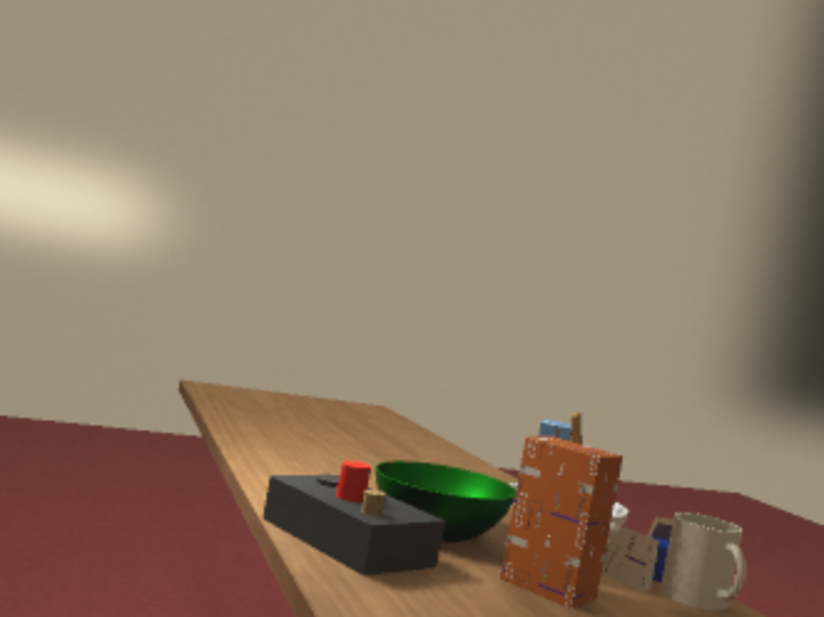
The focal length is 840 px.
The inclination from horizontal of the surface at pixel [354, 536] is 89°.
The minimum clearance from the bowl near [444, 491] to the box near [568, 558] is 6.3 centimetres.
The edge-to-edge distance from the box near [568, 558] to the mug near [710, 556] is 11.6 centimetres.
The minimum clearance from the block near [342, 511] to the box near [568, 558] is 7.3 centimetres.
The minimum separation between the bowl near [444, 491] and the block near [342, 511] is 1.4 centimetres.
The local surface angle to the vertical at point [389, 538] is 1°.
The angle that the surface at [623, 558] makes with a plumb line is 20°.
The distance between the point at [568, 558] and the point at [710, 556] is 19.5 centimetres.
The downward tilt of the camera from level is 0°.
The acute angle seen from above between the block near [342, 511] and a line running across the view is 49°.
